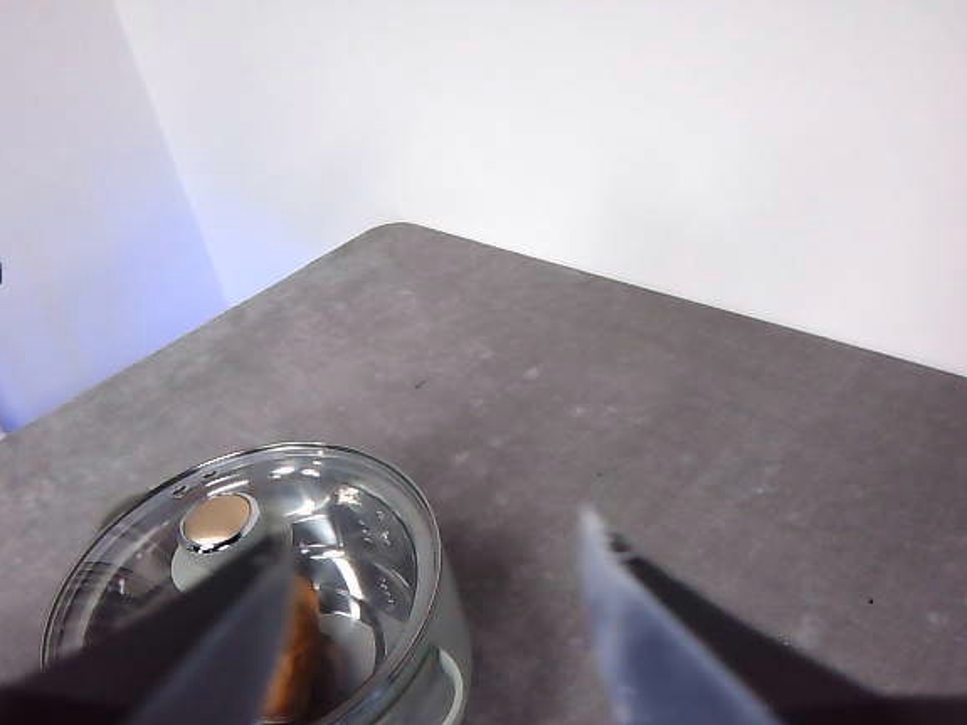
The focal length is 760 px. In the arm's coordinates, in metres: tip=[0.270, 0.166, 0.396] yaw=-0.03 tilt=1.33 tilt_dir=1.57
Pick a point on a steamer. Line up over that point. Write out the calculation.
Steamer: pixel (397, 709)
Spot straight below the gripper: below the picture
Gap right in the picture ~ -0.045 m
Gap up in the picture ~ 0.139 m
Picture right, in the arm's axes = (cos(yaw), sin(yaw)) = (cos(-0.03), sin(-0.03)) = (1.000, -0.030)
Picture up, in the arm's axes = (-sin(yaw), cos(yaw)) = (0.030, 1.000)
Move = gap right * picture right + gap up * picture up = -0.045 * (1.000, -0.030) + 0.139 * (0.030, 1.000) = (-0.041, 0.140) m
Goal = tip + move = (0.270, 0.166) + (-0.041, 0.140) = (0.229, 0.306) m
Distance to move = sqrt((-0.041)**2 + 0.140**2) = 0.146 m
Lined up already (within 0.02 m)? 0.146 >= 0.02, so no
